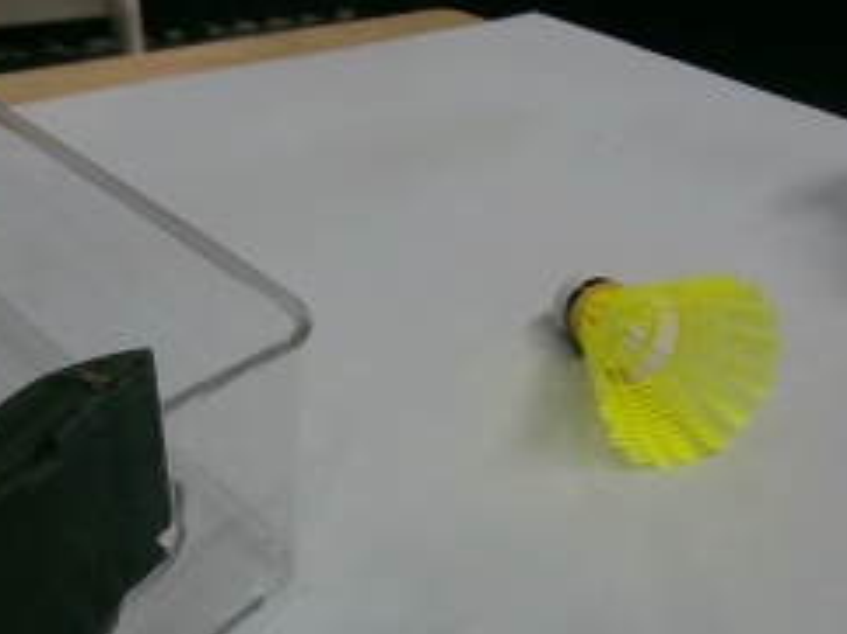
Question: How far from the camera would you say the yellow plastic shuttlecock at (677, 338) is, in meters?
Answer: Looks like 0.271 m.

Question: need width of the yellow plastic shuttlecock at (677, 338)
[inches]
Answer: The yellow plastic shuttlecock at (677, 338): about 2.3 in.

